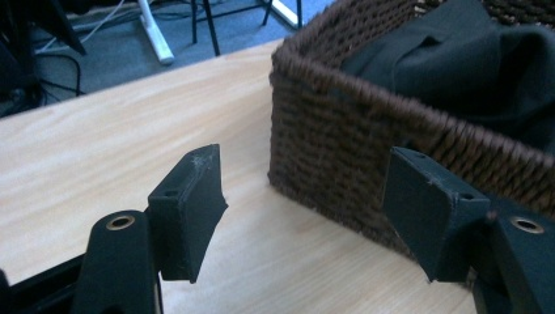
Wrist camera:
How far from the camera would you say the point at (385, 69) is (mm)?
It's 210 millimetres away.
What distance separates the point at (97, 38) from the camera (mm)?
Close to 1507 millimetres.
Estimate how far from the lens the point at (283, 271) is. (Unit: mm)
Close to 197 millimetres.
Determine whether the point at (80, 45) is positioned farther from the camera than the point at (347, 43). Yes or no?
yes
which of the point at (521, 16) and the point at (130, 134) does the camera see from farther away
The point at (521, 16) sits farther back.
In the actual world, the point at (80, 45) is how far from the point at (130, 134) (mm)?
Somewhere around 1217 millimetres.
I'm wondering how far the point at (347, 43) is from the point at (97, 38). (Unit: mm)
Roughly 1711 millimetres.
